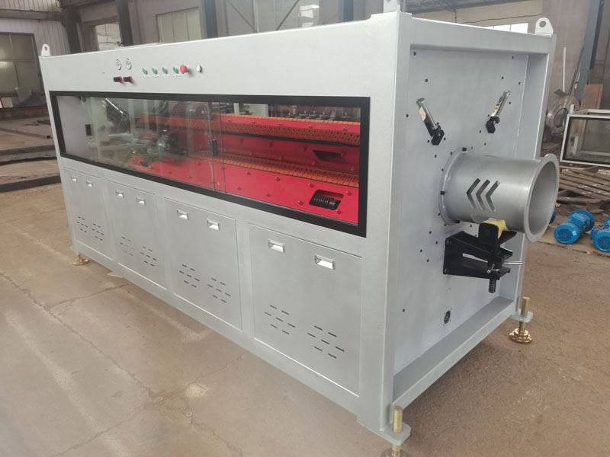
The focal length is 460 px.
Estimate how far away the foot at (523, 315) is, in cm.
284.5
